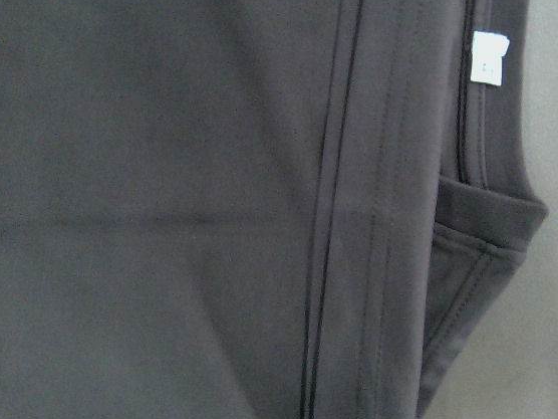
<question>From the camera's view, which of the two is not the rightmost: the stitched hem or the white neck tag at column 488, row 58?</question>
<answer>the stitched hem</answer>
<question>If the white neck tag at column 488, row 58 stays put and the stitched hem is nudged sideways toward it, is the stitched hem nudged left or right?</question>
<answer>right</answer>
